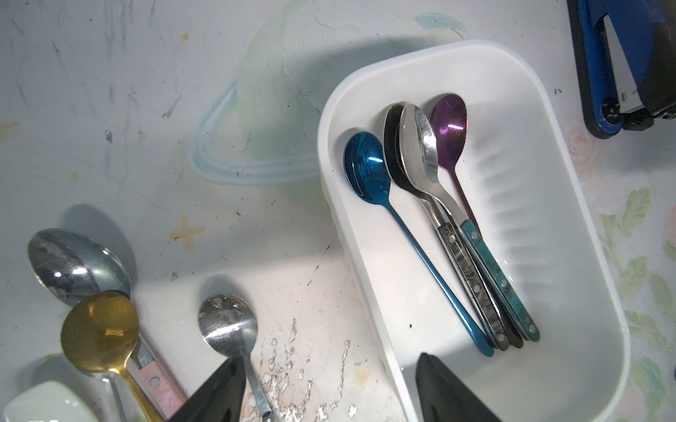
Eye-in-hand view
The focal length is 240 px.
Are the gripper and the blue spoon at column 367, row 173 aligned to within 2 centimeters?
no

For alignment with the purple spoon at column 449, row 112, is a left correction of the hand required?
no

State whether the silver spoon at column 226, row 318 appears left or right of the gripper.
Pretty sure it's left.

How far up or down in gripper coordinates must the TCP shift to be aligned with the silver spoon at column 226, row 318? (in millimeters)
Go 36 millimeters down.

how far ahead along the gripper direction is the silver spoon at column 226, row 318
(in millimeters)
Estimated 49 millimeters.

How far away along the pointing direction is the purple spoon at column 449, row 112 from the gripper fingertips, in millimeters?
About 143 millimeters, forward only.

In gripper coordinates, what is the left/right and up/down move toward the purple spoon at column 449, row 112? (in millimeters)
Move the gripper 94 millimeters right and 75 millimeters up.

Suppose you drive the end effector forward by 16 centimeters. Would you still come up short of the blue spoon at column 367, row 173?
no

